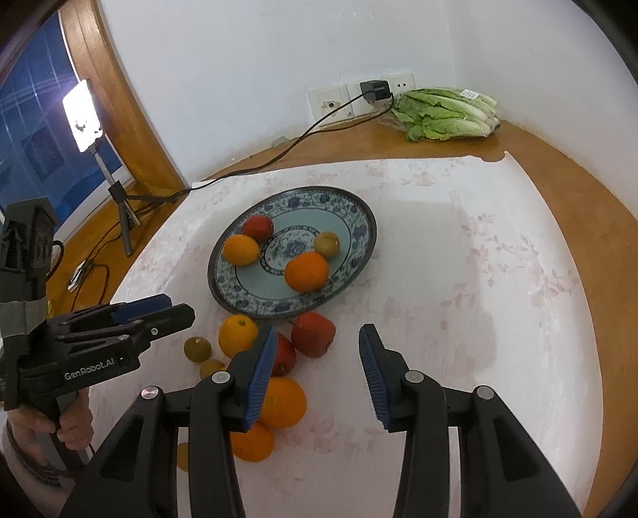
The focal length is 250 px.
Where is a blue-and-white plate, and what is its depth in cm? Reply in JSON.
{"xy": [255, 281], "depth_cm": 23.3}
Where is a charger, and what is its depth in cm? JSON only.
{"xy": [375, 91], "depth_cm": 38.9}
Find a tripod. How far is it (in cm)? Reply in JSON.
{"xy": [118, 193], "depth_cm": 36.6}
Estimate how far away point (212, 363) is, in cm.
17.0
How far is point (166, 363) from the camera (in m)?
0.20
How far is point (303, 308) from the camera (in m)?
0.19
